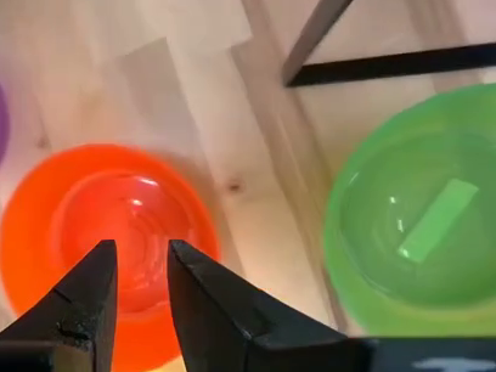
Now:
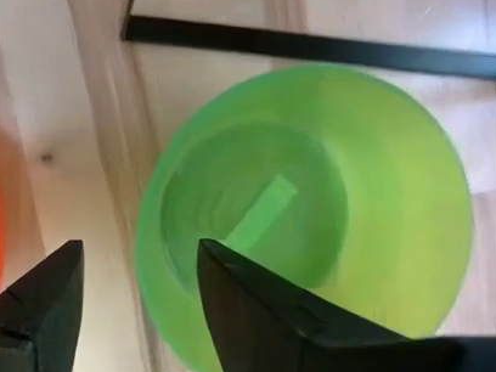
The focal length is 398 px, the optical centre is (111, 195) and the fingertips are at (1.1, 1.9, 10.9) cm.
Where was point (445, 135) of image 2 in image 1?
out of view
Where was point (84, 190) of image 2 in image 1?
[268, 210]
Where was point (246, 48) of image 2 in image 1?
[401, 70]
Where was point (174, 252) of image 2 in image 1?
[357, 255]
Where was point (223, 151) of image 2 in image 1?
[392, 164]
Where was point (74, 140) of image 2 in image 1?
[255, 171]
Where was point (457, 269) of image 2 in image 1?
out of view
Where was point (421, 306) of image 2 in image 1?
out of view
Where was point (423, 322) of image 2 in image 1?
out of view
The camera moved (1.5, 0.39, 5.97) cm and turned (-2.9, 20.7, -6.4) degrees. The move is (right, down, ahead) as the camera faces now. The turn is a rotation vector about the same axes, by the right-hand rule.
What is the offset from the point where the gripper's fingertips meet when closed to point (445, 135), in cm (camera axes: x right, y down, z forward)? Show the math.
In image 1: out of view, so can't triangulate
Depth by eye ≈ 17.0 cm
Right of the camera ≈ 14.5 cm
Down from the camera ≈ -2.6 cm
From the fingertips = (right, down, depth) - fingertips = (14.5, -2.6, 17.0) - (1.1, 1.9, 10.9) = (13.4, -4.5, 6.1) cm
Is that point where the fingertips would close? no
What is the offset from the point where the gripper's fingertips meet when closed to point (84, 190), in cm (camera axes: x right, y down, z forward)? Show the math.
In image 1: (268, 210)
Lens distortion: small
With the camera's turn undone = (268, 210) rotated by (2.9, -20.7, 6.4) degrees = (116, 198)
Parallax in x = 116 - 84 = 32 px
Pixels from centre = 116 - 111 = 5 px
Depth = (focal length * move right - pixels from centre * move ahead) / parallax = (398 * 1.5 - 5 * 5.97) / 32 = (597 - 29.85) / 32 = 567.15 / 32 = 17.7 cm
Right of the camera = (x - centre x) * depth / focal length = (84 - 111) * 17.7 / 398 = -1.2 cm
Down from the camera = (y - centre y) * depth / focal length = (190 - 195) * 17.7 / 398 = -0.2 cm
From the fingertips = (right, down, depth) - fingertips = (-1.2, -0.2, 17.7) - (1.1, 1.9, 10.9) = (-2.3, -2.1, 6.8) cm
Is that point where the fingertips would close? no
